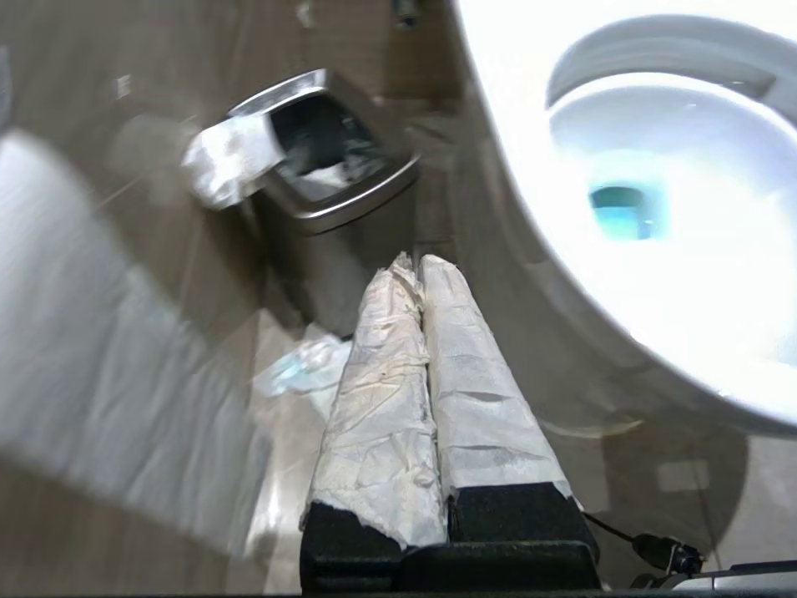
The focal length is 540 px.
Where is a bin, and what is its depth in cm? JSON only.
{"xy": [334, 197], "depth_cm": 60.9}
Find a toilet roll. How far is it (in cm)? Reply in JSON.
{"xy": [12, 341], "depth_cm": 18.3}
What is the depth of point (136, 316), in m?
0.263
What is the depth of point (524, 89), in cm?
48.3
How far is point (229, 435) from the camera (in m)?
0.391
